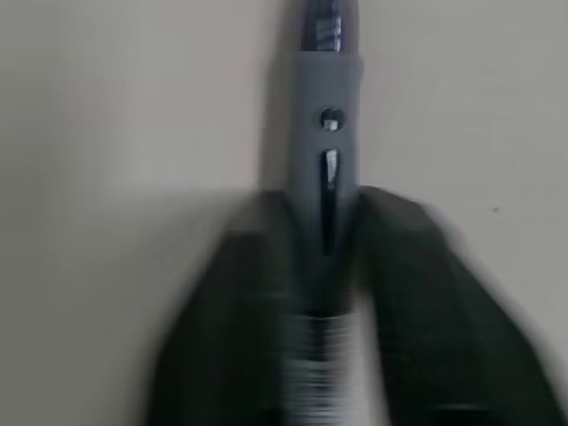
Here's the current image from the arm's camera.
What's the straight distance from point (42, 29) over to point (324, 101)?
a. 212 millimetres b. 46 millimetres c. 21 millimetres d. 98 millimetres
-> b
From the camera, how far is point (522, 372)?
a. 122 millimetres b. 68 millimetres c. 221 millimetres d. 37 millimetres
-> b
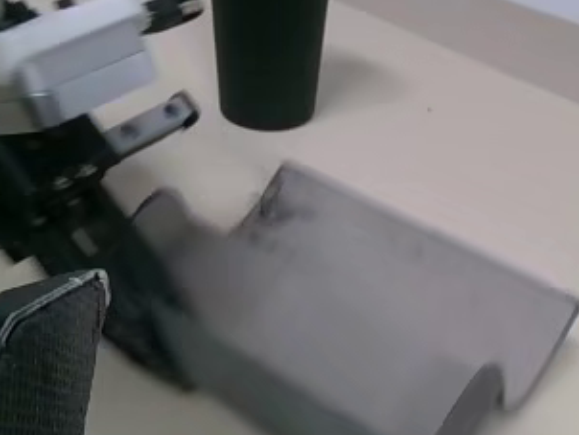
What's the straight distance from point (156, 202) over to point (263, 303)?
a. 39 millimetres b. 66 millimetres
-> b
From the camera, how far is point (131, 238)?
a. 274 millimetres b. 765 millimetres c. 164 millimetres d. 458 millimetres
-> a
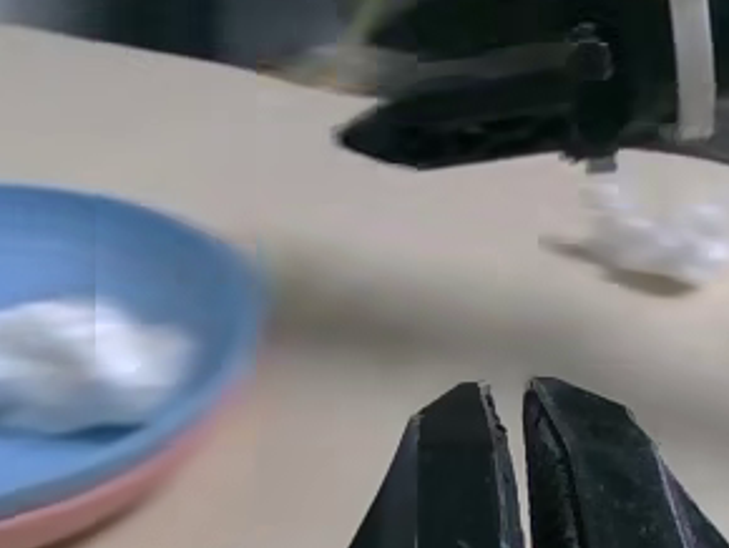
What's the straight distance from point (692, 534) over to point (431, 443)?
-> 22 millimetres.
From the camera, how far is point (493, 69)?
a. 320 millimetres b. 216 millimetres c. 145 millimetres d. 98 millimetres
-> a
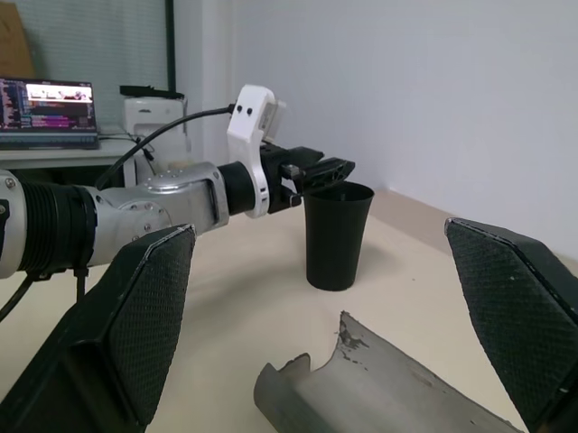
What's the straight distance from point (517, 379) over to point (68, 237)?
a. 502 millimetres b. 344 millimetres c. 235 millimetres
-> c
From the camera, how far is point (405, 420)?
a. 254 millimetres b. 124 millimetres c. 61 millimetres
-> a
